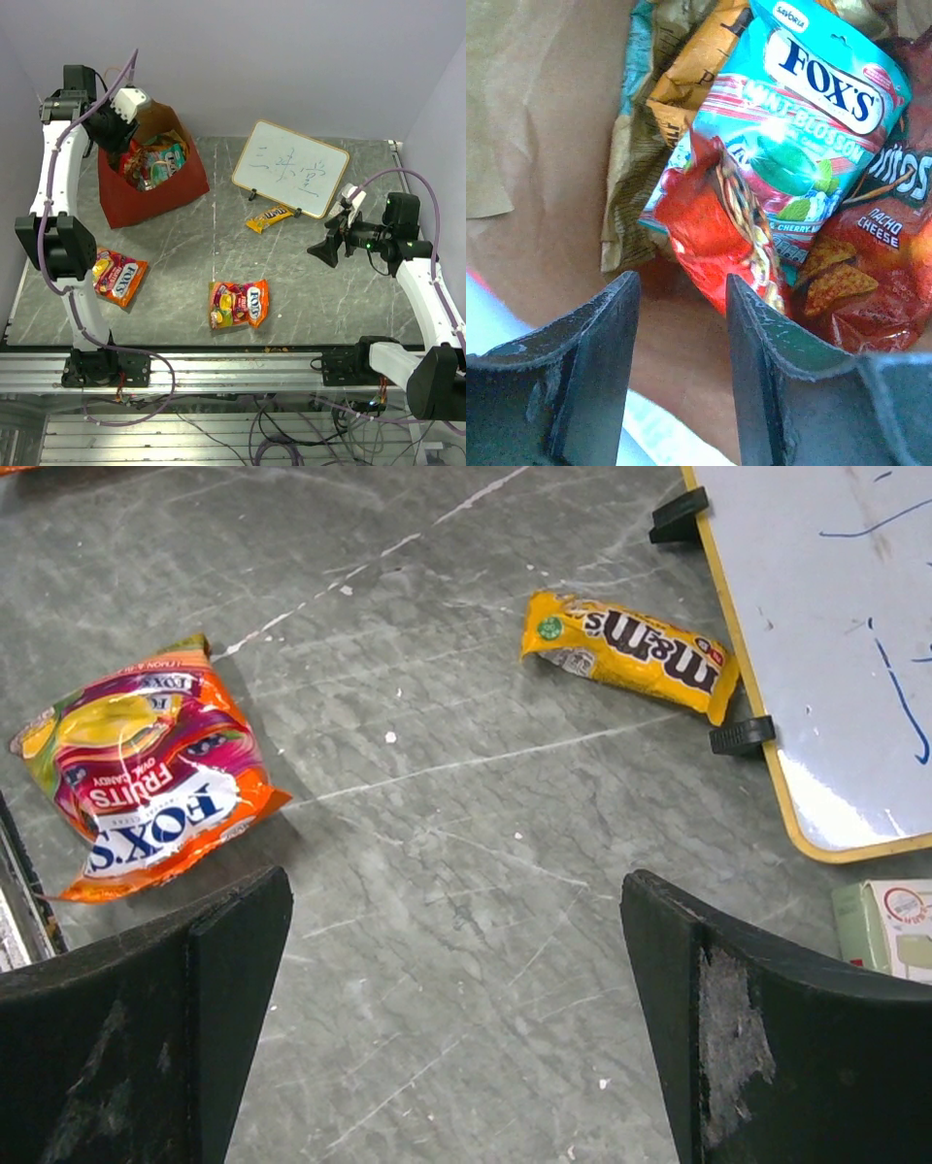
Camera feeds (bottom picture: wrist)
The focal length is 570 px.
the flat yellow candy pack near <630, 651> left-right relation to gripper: right
